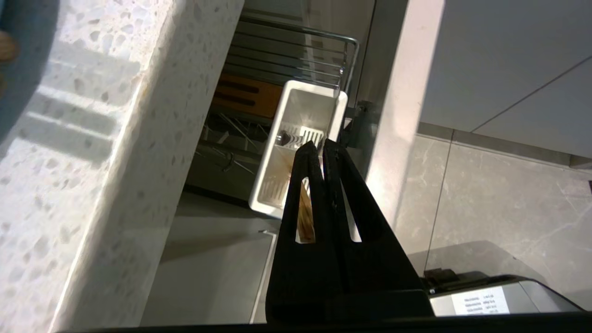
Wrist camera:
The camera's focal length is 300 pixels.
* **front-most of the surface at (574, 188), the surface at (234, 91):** the surface at (234, 91)
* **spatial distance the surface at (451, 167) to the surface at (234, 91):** 692 millimeters
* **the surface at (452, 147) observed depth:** 830 millimeters
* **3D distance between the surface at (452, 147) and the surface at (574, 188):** 338 millimeters
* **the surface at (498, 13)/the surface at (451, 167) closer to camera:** the surface at (498, 13)
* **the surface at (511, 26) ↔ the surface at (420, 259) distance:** 624 millimeters
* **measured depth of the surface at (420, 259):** 836 millimeters
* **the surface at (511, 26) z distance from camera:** 409 millimeters
